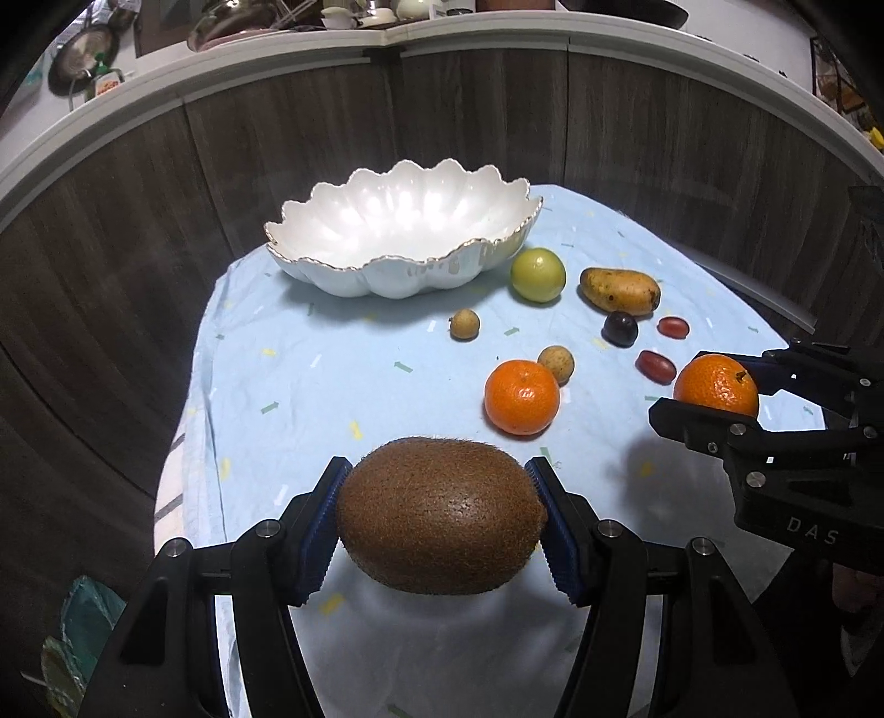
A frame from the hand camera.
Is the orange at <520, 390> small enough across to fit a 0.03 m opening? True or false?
False.

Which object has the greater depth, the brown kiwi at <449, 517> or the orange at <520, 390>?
Of the brown kiwi at <449, 517> and the orange at <520, 390>, the one farther from the camera is the orange.

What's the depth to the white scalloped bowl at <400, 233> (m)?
Looking through the camera, the white scalloped bowl at <400, 233> is about 0.383 m away.

